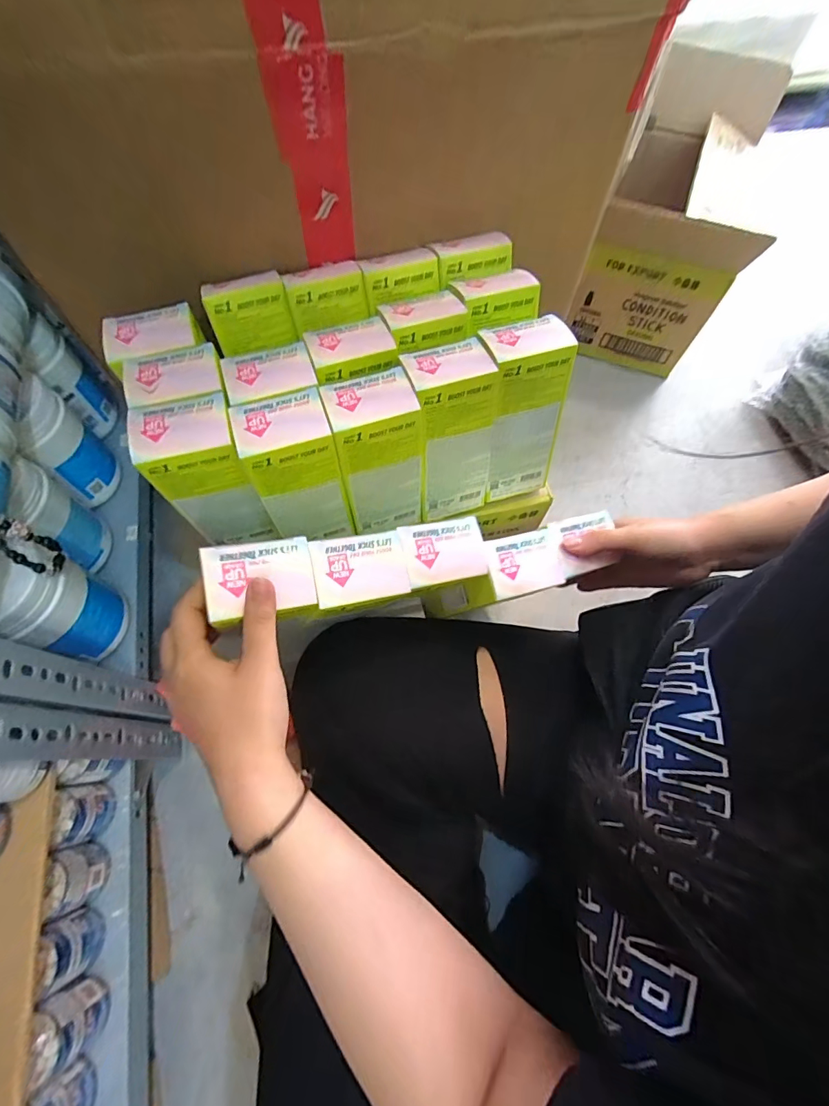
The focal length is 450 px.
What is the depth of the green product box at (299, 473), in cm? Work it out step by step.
Endpoints: (274, 398), (309, 540)
Real size ≈ 13.1 cm
Size in pixels = √((309 − 274)² + (540 − 398)²) = 146 px
Depth = focal length × real size / size in pixels = 450 × 13.1 / 146 = 40.4 cm
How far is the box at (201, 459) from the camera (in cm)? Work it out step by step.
Endpoints: (169, 405), (221, 544)
Real size ≈ 13.3 cm
Size in pixels = √((221 − 169)² + (544 − 405)²) = 148 px
Depth = focal length × real size / size in pixels = 450 × 13.3 / 148 = 40.4 cm
